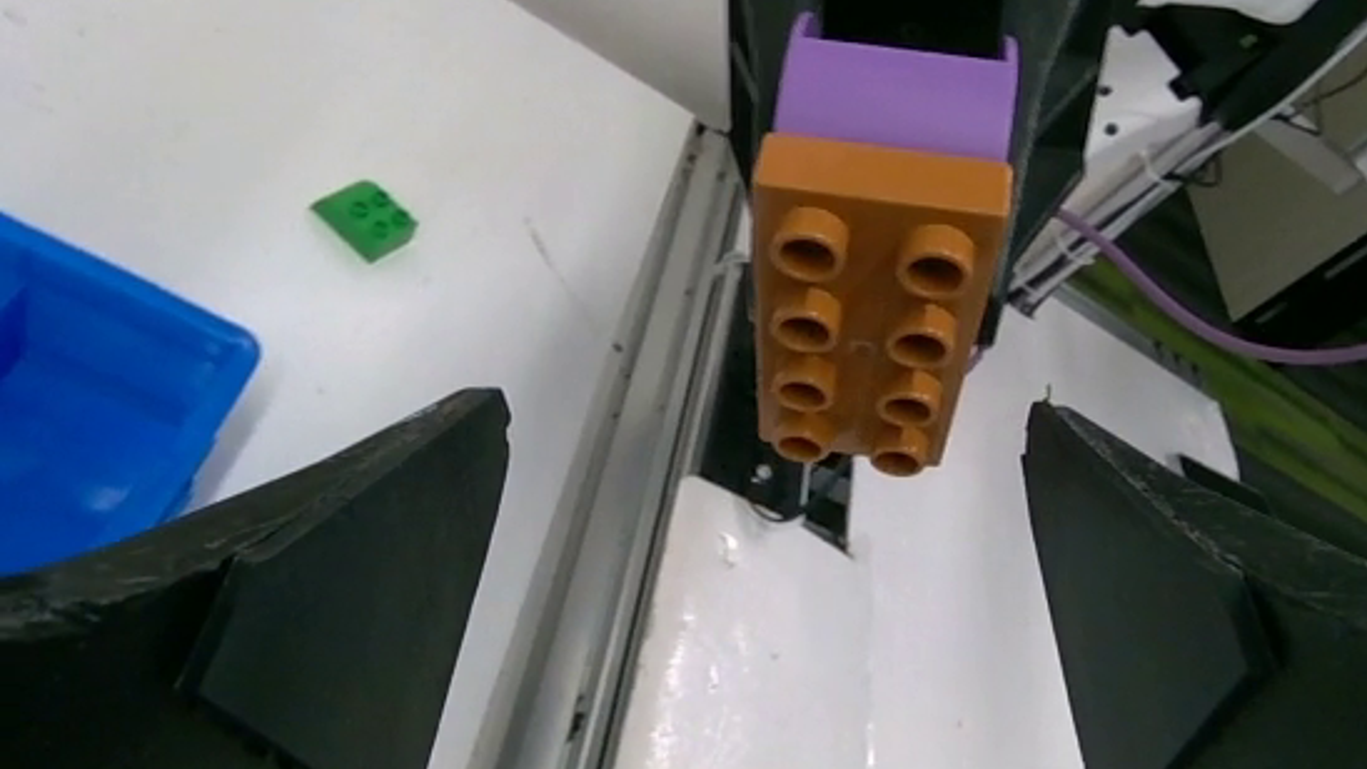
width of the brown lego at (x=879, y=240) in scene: 3.1 cm
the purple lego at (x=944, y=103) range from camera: 13.4 cm
